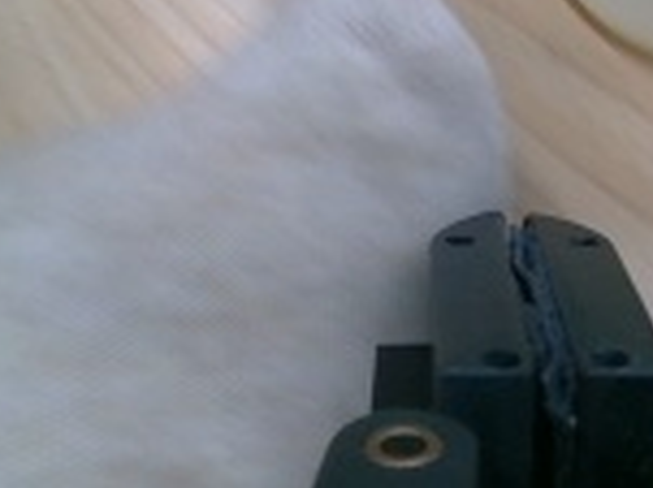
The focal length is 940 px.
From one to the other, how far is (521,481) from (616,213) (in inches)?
2.70

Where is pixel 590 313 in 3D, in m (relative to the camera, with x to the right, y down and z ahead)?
(0.021, 0.006, 0.075)

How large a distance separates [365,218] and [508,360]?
3.0cm

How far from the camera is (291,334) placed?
0.096 m

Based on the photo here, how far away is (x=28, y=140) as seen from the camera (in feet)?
0.447

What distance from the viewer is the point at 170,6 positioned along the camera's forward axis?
148mm

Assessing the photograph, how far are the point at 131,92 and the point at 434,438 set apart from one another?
0.091m

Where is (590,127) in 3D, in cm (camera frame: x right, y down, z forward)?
(3.9, -1.7, 13.6)

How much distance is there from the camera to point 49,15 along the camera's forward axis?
0.148 meters

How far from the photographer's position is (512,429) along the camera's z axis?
6.9 cm

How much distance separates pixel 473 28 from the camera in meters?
0.145

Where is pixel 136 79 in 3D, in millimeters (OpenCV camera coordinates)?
(-27, -24, 141)

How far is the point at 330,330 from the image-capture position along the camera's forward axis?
0.096m

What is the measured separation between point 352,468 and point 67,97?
0.094 m

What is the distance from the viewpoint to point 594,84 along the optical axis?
0.459ft

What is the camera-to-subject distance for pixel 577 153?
13.4 centimetres
